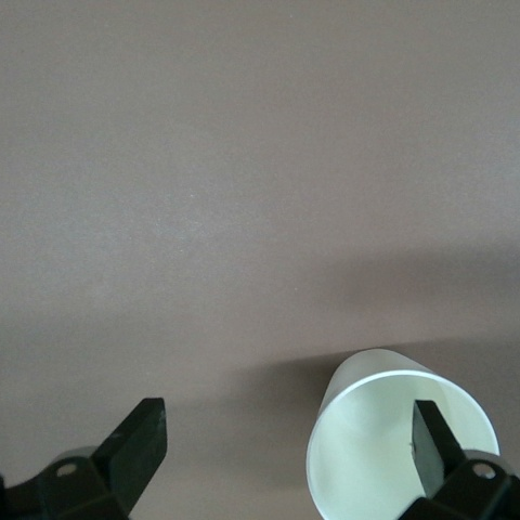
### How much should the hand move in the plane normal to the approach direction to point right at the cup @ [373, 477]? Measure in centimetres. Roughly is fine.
right 4 centimetres / down 5 centimetres

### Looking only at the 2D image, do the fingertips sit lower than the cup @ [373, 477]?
no

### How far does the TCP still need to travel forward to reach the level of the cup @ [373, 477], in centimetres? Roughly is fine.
~5 centimetres

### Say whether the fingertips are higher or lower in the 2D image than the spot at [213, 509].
higher

